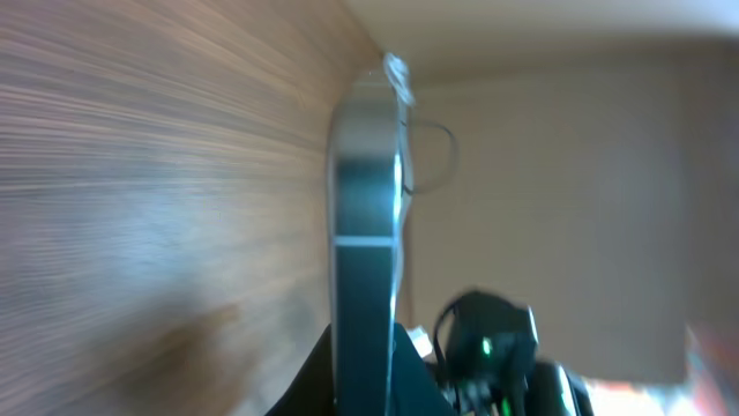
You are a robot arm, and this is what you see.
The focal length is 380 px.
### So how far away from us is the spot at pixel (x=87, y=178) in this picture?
7.7 inches.

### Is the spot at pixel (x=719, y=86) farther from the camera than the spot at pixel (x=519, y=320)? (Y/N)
Y.

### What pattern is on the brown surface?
It has a streaky wood-grain pattern.

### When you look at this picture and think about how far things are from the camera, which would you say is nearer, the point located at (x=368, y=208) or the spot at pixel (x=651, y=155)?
The point located at (x=368, y=208).

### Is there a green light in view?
Yes, a small green light shows on the dark equipment at the lower right.

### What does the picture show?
A tilted, blurry view past a dark, shiny gripper part, with a brown wood-look surface on the left, a plain beige area on the right and black equipment at the lower right.

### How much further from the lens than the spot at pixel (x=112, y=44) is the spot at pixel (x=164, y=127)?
1.3 inches.

